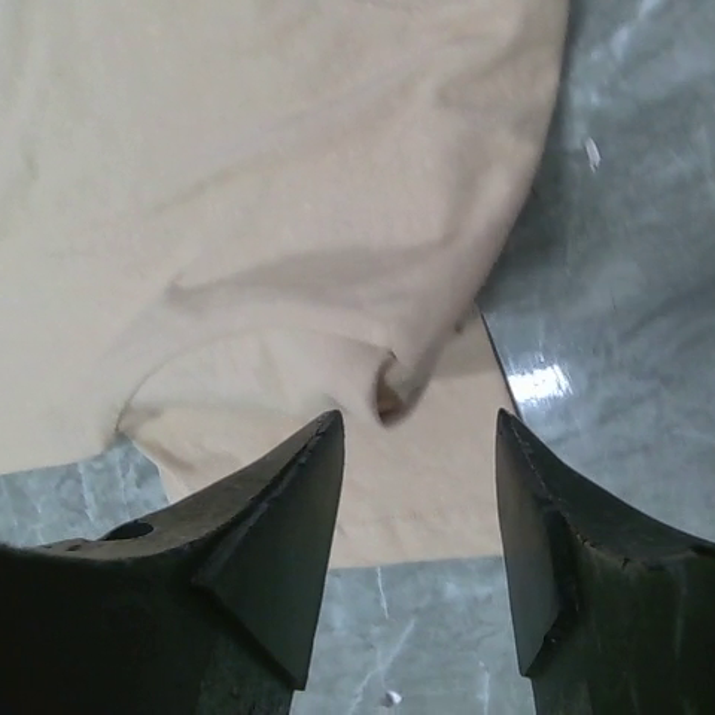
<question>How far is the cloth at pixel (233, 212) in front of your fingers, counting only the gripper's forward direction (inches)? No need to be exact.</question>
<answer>4 in</answer>
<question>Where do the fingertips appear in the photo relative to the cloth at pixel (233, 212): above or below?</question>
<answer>Below</answer>
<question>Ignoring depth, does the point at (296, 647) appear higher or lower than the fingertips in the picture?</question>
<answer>Lower</answer>
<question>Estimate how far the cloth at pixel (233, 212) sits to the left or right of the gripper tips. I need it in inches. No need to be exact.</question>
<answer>Left 3 in</answer>
